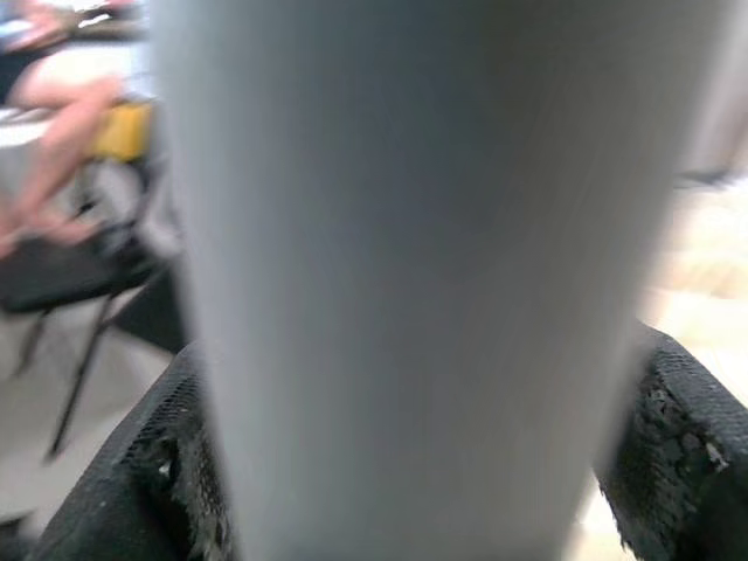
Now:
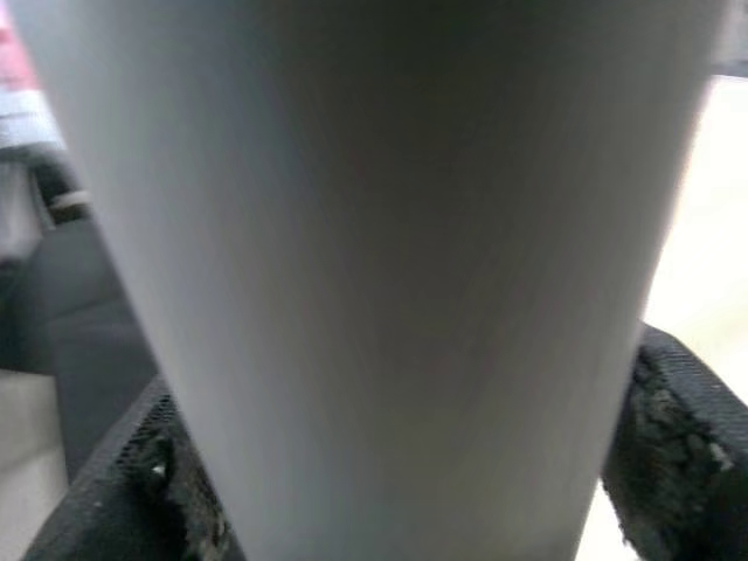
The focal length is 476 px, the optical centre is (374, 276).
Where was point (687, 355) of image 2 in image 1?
on the gripper
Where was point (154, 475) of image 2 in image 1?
on the gripper
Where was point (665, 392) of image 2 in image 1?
on the gripper
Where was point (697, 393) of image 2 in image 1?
on the gripper
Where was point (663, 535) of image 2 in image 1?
on the gripper
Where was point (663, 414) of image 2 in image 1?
on the gripper
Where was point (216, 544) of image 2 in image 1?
on the gripper
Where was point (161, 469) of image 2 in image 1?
on the gripper
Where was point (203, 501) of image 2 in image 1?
on the gripper
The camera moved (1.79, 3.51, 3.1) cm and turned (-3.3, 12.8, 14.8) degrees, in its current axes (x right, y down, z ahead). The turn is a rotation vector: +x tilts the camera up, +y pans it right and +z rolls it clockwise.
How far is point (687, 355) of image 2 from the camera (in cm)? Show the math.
In image 1: it moves with the camera, so can't triangulate
Estimated depth ≈ 6.8 cm
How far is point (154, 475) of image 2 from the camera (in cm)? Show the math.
In image 1: it moves with the camera, so can't triangulate
Estimated depth ≈ 6.0 cm
